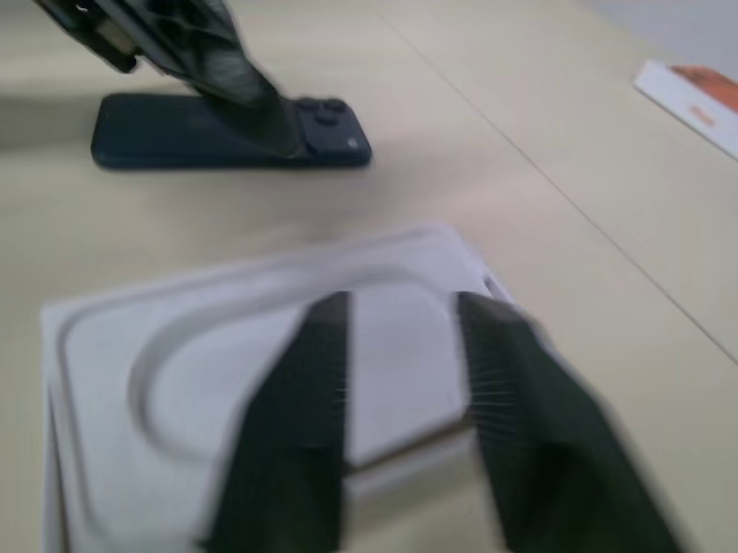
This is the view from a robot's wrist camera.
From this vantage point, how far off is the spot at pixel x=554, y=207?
0.308 meters
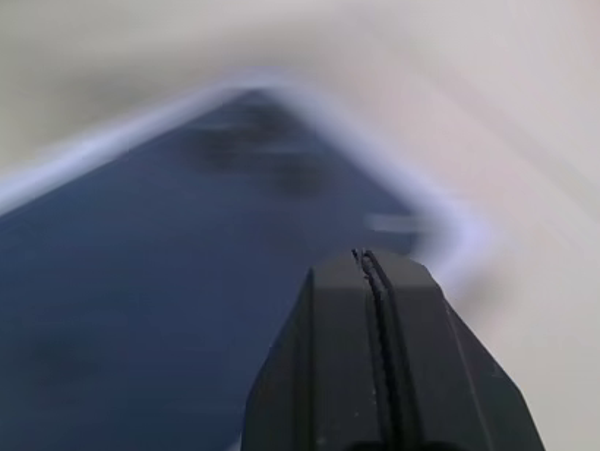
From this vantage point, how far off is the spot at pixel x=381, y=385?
0.065 meters
